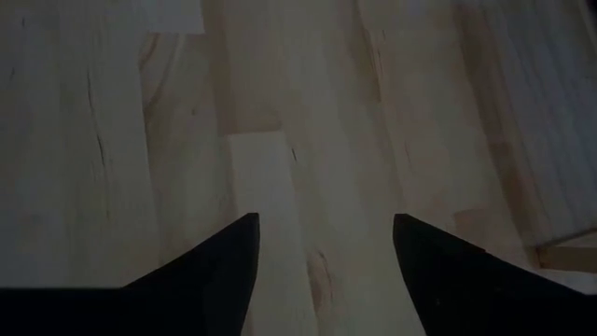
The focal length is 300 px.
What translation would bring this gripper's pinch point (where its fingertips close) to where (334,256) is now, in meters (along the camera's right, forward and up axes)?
(0.014, 0.107, -0.043)

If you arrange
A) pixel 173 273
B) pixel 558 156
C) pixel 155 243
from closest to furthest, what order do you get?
pixel 173 273, pixel 155 243, pixel 558 156

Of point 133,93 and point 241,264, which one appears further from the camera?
point 133,93

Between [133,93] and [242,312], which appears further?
[133,93]

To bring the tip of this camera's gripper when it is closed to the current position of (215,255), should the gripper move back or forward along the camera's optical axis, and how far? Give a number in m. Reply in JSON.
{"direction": "back", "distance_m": 0.040}

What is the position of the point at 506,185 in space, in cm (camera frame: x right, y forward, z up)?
(19.7, 28.6, -1.5)

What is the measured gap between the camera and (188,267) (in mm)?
63

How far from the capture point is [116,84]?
194mm

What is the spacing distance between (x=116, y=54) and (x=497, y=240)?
33.7cm

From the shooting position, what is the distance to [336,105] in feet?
0.80

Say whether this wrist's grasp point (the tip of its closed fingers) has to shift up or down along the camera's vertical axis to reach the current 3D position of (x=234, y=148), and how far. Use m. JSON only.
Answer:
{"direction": "up", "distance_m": 0.033}

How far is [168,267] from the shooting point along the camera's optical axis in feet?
0.21

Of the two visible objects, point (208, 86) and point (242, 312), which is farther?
point (208, 86)

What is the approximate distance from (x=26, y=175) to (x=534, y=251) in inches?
15.61

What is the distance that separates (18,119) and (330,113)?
7.88 inches

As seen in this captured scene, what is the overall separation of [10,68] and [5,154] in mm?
53

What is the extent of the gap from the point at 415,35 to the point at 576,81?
0.23 m

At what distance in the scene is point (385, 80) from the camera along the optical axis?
0.873ft

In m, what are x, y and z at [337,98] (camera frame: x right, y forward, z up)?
(0.030, 0.246, 0.058)

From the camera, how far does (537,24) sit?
36.0cm

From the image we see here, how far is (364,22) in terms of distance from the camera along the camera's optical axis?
0.27 meters

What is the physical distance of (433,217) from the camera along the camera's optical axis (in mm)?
251

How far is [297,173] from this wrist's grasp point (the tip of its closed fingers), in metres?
0.11

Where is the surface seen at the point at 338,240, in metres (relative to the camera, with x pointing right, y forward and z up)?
(0.028, 0.220, -0.051)

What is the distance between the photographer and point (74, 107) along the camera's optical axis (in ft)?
0.60

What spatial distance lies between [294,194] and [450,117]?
0.17m

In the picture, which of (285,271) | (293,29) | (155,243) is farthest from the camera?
(293,29)
